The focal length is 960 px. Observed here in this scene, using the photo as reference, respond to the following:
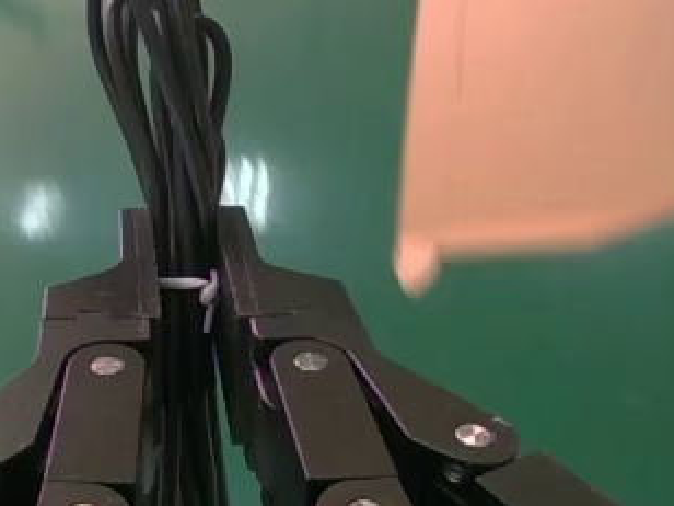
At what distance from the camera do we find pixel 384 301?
2.260ft

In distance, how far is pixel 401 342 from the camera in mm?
668

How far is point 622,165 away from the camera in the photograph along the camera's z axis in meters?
0.535

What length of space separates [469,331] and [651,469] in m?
0.135

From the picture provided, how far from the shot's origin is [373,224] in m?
0.708

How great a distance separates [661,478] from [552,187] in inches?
6.35

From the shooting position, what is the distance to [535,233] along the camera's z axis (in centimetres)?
56.4

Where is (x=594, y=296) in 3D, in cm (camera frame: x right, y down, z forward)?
(14.1, 2.4, 58.8)

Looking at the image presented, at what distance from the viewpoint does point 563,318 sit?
600 millimetres

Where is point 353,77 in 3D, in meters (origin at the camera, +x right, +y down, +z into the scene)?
(0.010, -0.134, 0.747)

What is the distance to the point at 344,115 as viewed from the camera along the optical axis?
0.748 m

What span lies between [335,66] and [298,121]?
53 mm

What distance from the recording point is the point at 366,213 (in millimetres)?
714

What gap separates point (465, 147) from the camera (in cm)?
60.1

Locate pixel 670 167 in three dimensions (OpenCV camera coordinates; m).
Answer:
(0.161, -0.043, 0.519)

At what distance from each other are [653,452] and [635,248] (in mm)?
110
